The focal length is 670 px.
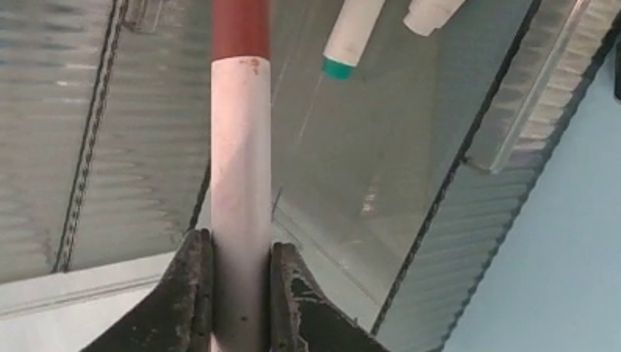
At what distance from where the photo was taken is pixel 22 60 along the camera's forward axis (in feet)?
0.53

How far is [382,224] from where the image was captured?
10.03 inches

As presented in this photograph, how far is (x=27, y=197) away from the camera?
18.3 cm

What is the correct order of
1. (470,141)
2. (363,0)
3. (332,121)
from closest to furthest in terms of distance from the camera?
(470,141) → (363,0) → (332,121)

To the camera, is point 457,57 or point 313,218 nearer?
point 457,57

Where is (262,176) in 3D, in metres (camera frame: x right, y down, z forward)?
(-0.010, 0.000, 0.138)

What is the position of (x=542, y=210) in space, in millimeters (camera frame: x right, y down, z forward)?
(70, 10, 210)

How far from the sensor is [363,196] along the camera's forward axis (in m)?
0.26

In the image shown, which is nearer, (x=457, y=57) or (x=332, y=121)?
(x=457, y=57)

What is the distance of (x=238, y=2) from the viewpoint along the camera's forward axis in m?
0.14

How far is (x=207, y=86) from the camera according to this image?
21.3 centimetres

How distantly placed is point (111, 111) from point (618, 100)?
0.456ft

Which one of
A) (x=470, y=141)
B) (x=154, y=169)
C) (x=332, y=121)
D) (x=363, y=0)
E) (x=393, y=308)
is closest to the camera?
(x=470, y=141)

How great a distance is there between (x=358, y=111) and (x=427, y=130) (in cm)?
3.1

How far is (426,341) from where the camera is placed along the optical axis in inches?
8.76

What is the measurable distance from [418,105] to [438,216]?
0.07 metres

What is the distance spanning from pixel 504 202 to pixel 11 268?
146 mm

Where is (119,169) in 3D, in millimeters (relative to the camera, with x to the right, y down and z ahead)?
(-59, -2, 202)

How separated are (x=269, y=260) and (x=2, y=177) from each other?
8.9 centimetres

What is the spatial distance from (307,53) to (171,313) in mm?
180

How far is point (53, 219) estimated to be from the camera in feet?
0.63

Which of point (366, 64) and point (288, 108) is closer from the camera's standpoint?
point (366, 64)

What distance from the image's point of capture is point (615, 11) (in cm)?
18.2
